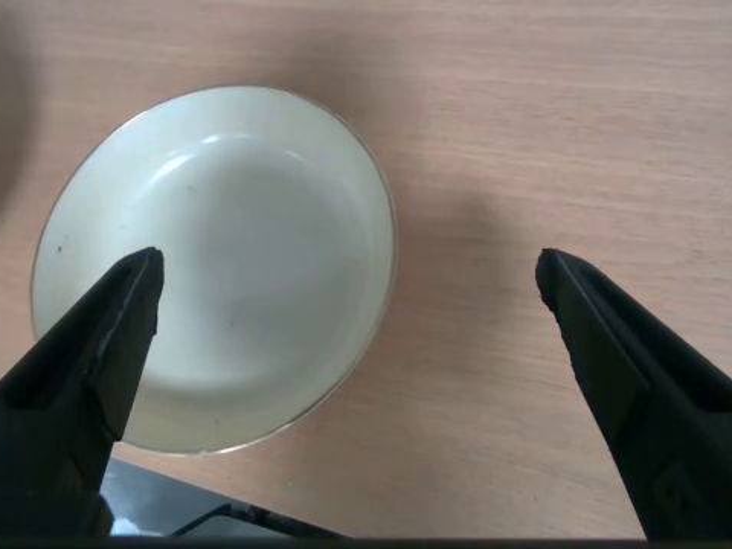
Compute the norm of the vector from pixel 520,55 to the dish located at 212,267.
approx. 186 mm

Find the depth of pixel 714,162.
approx. 223 mm

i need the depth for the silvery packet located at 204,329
I can't spot any silvery packet.

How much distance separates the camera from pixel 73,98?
approx. 285 mm

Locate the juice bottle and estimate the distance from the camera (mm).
The camera can't see the juice bottle from here.

